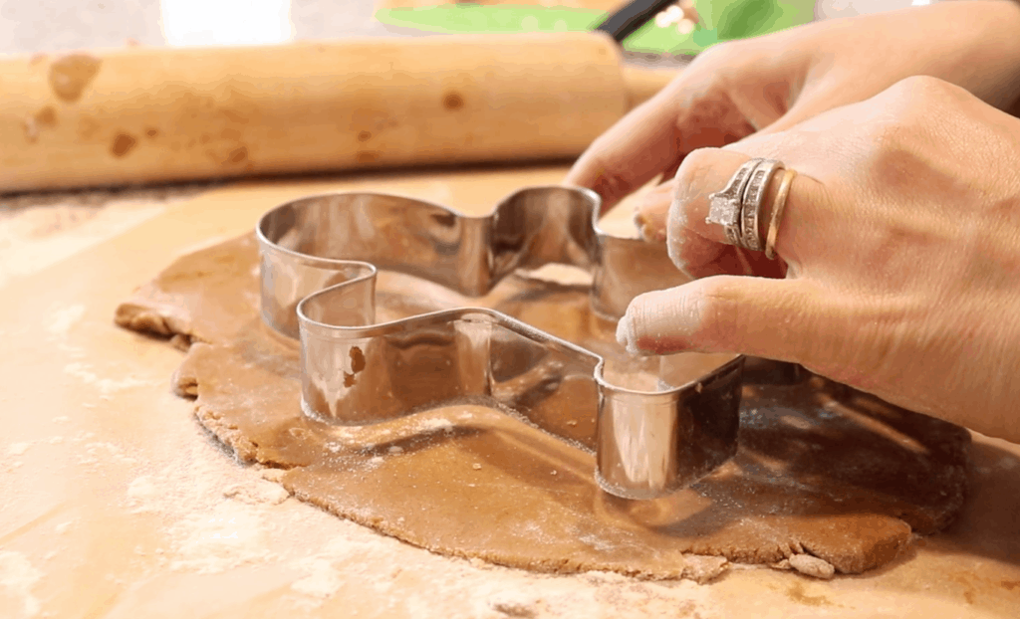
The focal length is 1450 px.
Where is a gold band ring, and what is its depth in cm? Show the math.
Position in the image: (778, 212)
Opposite edges: (766, 257), (789, 169)
Span in pixels = sqrt((789 - 766)^2 + (257 - 169)^2) = 91 px
Real span: about 1.7 cm
Distance from the camera = focal length * real span / span in pixels = 1450 * 1.7 / 91 = 27.1 cm
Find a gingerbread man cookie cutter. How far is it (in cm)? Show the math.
Position in the image: (480, 337)
Opposite edges: (260, 244), (737, 419)
Span in pixels = sqrt((737 - 260)^2 + (419 - 244)^2) = 508 px
Real span: about 10.9 cm
Distance from the camera = focal length * real span / span in pixels = 1450 * 10.9 / 508 = 31.1 cm
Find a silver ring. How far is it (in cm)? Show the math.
Position in the image: (756, 202)
Opposite edges: (746, 248), (765, 159)
Span in pixels = sqrt((765 - 746)^2 + (248 - 159)^2) = 91 px
Real span: about 1.8 cm
Distance from the camera = focal length * real span / span in pixels = 1450 * 1.8 / 91 = 28.7 cm
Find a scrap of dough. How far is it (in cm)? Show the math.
Position in the image: (514, 493)
Opposite edges: (117, 315), (942, 523)
Span in pixels = sqrt((942 - 117)^2 + (523 - 315)^2) = 851 px
Real span: about 17.5 cm
Distance from the camera = focal length * real span / span in pixels = 1450 * 17.5 / 851 = 29.8 cm
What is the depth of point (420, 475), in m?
0.29
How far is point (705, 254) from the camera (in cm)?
30.8
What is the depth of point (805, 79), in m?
0.36
